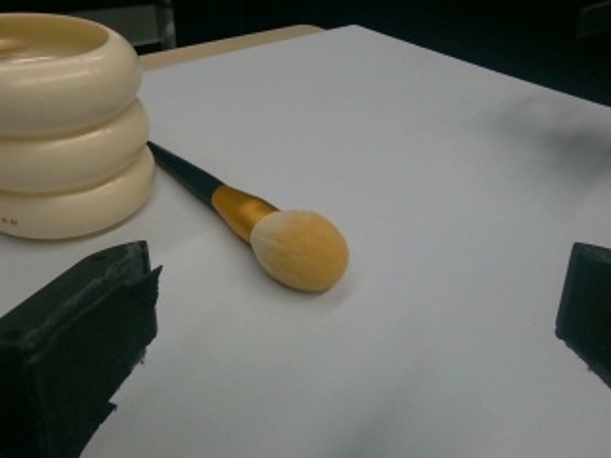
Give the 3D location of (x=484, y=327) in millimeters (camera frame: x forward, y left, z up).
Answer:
(223, -98, -54)

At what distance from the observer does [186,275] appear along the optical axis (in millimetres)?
233

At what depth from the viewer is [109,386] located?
0.236 feet

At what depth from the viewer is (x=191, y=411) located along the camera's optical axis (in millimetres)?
175

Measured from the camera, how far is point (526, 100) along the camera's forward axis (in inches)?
19.73

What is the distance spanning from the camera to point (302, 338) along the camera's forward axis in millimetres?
208

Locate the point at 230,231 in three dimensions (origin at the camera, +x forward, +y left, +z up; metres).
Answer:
(0.265, 0.048, -0.002)

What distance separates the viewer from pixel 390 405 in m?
0.18

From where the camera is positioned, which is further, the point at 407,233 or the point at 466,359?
the point at 407,233

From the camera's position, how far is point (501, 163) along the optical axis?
370 millimetres

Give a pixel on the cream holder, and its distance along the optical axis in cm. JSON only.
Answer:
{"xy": [33, 123], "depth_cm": 19.1}

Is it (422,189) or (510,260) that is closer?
(510,260)

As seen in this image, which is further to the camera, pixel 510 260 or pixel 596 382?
pixel 510 260

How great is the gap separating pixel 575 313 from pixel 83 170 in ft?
0.73

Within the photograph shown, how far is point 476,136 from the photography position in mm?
409

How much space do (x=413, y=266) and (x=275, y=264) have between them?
9.0cm

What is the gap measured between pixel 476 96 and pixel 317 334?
406 millimetres

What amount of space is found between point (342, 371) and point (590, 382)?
0.13 meters
